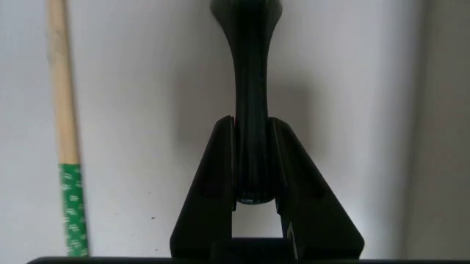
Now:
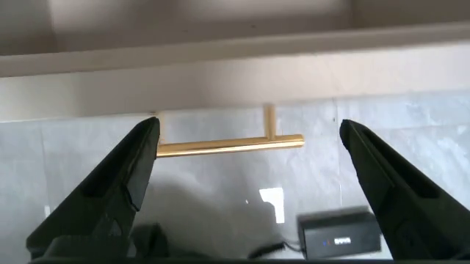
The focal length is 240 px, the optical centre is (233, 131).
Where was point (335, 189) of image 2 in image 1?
out of view
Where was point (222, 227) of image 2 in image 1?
out of view
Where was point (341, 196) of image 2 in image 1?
out of view
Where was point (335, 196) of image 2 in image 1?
out of view
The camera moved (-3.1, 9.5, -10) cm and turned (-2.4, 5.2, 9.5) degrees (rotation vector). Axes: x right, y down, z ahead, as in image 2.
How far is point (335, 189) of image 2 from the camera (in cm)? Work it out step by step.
Match in image 1: out of view, so can't triangulate
Estimated depth ~ 73.3 cm
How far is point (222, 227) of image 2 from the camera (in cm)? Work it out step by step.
Match in image 1: out of view, so can't triangulate
Estimated depth ~ 72.6 cm
